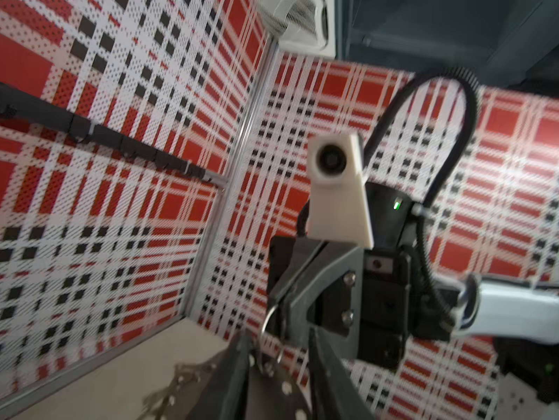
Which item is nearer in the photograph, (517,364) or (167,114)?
(517,364)

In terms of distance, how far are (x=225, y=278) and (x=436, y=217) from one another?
0.692 metres

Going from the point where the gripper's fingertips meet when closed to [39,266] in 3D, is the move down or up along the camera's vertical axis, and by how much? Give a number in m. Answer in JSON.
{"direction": "down", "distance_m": 0.042}

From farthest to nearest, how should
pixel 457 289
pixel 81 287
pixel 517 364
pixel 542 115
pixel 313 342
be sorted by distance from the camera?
pixel 542 115 → pixel 81 287 → pixel 517 364 → pixel 457 289 → pixel 313 342

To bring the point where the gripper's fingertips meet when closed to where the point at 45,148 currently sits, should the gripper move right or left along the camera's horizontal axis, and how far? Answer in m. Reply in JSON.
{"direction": "left", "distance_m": 0.353}

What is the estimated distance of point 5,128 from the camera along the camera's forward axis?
1.013ft

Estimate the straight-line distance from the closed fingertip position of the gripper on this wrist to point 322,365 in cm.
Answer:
2.6

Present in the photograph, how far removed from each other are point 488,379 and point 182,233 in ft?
3.031

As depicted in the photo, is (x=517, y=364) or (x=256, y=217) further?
(x=256, y=217)

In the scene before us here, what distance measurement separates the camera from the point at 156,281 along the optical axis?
27.43 inches

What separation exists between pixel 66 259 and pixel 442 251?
89.3 centimetres

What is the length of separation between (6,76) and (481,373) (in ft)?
3.588

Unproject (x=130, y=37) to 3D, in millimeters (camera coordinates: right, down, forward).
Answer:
(-258, -278, 404)

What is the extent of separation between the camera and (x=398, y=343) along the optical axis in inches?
5.57

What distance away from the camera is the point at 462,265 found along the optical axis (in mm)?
654

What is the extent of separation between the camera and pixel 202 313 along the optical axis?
2.787ft

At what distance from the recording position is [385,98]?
0.728 m

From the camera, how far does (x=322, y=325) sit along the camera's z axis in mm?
145

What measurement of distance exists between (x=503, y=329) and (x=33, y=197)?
0.664 metres

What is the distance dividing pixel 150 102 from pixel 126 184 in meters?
0.170

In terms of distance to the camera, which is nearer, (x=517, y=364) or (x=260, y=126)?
(x=517, y=364)

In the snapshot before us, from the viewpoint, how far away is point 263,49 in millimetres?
795

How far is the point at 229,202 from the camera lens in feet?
2.780

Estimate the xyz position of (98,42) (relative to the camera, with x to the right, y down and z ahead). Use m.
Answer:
(-0.283, -0.243, 0.364)

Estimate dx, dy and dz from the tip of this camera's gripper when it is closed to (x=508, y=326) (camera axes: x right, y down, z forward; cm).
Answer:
(26.6, 7.6, 17.9)

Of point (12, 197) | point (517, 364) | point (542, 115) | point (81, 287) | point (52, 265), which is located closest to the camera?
point (517, 364)

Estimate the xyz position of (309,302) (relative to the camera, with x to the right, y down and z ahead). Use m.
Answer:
(0.014, 0.040, 0.110)
